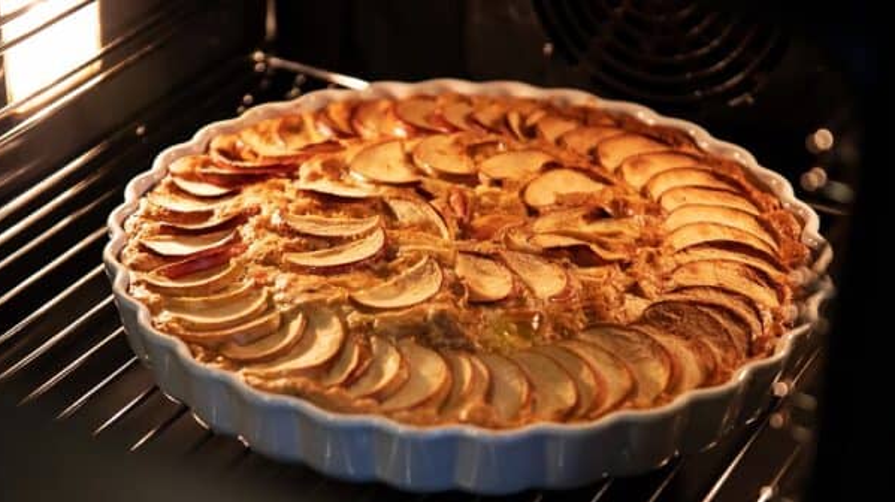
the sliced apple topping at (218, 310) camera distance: 101.1 centimetres
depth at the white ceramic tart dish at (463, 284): 102.8 centimetres
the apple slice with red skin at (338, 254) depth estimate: 104.1 centimetres
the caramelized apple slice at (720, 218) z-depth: 107.0 centimetres
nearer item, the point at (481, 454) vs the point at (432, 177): the point at (481, 454)
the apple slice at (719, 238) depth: 105.5 centimetres
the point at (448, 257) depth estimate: 104.7 centimetres
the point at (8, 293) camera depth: 106.1 centimetres
